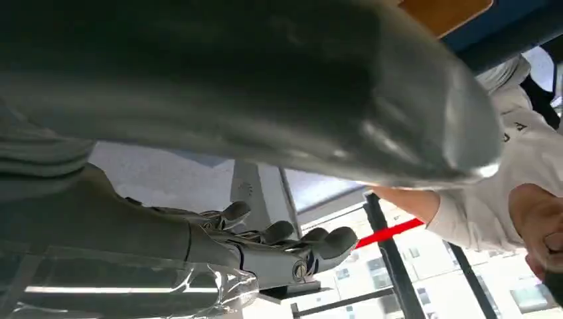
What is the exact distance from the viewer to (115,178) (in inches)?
79.40

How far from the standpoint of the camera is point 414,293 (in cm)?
295.5

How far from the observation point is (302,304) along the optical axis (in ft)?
12.071

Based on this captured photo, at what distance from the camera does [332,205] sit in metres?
3.558

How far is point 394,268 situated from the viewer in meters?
3.119

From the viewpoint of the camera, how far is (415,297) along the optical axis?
2939 mm

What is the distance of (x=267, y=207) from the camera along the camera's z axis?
131.8 centimetres
